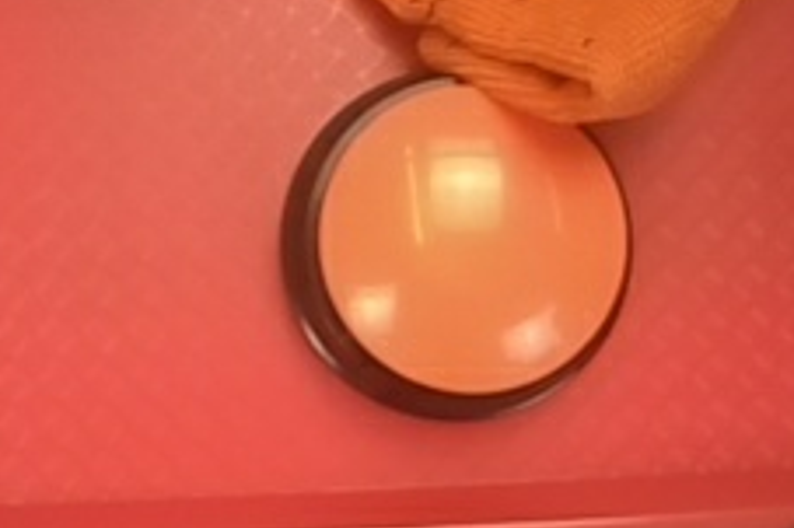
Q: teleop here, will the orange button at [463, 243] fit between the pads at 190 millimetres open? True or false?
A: true
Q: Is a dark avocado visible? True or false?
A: false
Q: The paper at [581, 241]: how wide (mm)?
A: not found
